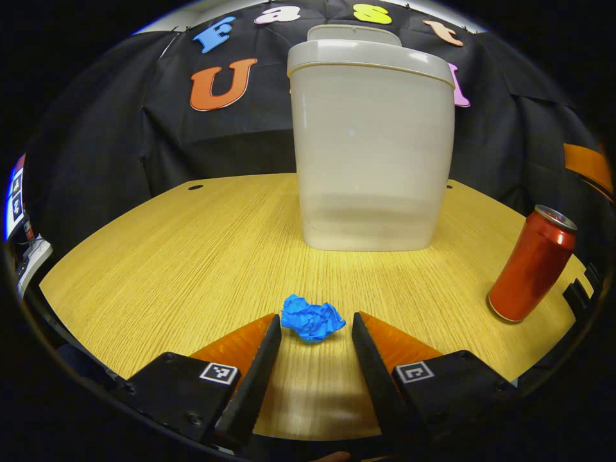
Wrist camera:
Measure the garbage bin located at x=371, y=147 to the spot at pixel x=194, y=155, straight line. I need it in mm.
757 mm
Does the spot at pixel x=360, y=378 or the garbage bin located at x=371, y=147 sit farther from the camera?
the garbage bin located at x=371, y=147
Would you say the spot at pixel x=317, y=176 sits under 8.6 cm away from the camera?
nope
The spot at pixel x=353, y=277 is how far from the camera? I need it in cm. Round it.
21 cm
